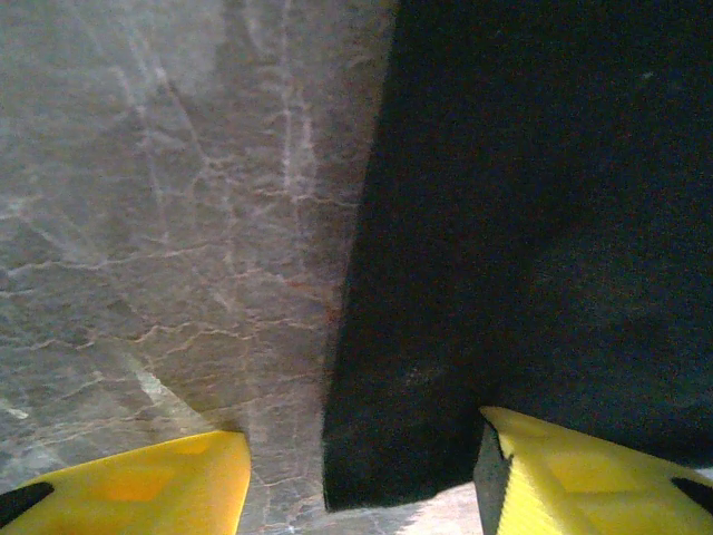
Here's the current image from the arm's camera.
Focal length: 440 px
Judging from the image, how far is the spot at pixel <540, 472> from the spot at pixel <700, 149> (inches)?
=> It comes to 2.1 in.
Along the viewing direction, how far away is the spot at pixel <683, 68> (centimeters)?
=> 5.8 cm.
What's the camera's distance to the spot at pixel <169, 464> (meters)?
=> It's about 0.071 m away.
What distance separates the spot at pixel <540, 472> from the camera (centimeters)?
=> That's 6.6 cm.
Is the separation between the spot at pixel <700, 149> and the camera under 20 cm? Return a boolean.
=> true
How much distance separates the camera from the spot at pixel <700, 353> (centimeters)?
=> Somewhere near 9.1 cm.
